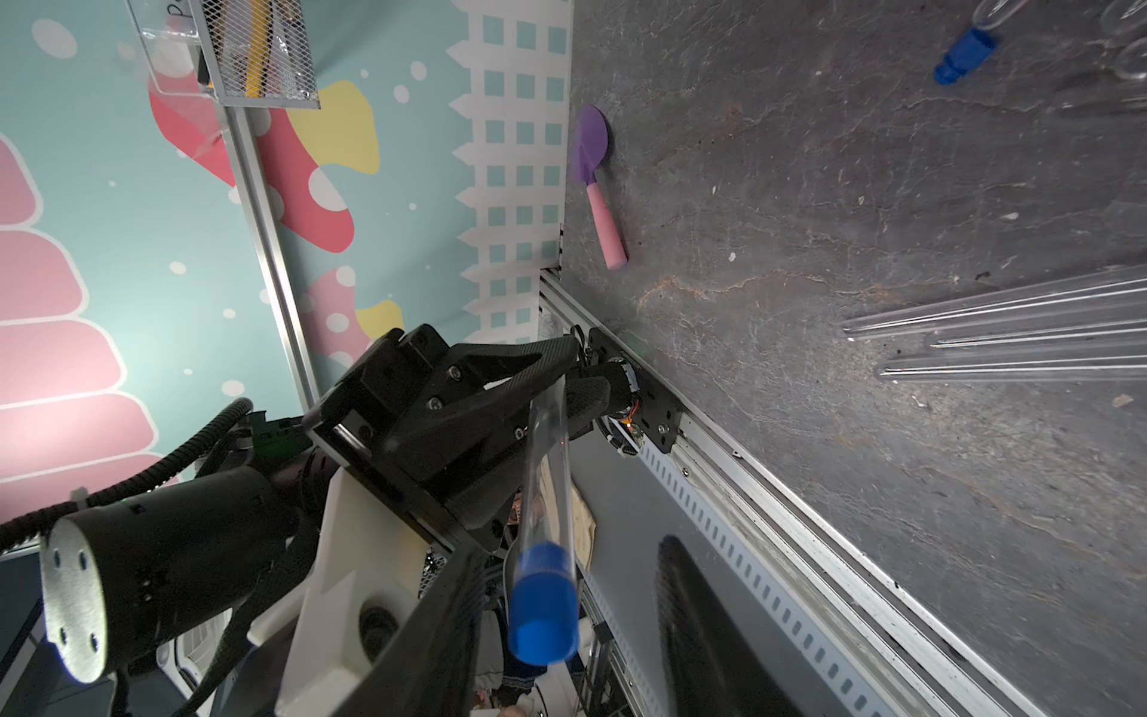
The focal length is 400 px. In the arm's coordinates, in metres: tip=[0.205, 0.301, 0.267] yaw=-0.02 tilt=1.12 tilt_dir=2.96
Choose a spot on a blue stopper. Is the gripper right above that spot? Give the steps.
Blue stopper: at (974, 46)
Spot straight below the gripper: (1032, 382)
Error right in the picture ≈ -0.052 m
Error up in the picture ≈ 0.147 m
Picture right, in the arm's axes = (cos(yaw), sin(yaw)) = (cos(-0.02), sin(-0.02)) = (1.000, -0.020)
Picture up, in the arm's axes = (-sin(yaw), cos(yaw)) = (0.020, 1.000)
Move = error right × picture right + error up × picture up = -0.052 × (1.000, -0.020) + 0.147 × (0.020, 1.000) = (-0.049, 0.148) m
Target = tip + move = (0.205, 0.301) + (-0.049, 0.148) = (0.156, 0.449) m
Distance to move = √((-0.049)² + 0.148²) = 0.156 m
Lined up (within 0.02 m)? 0.156 ≥ 0.02, so no
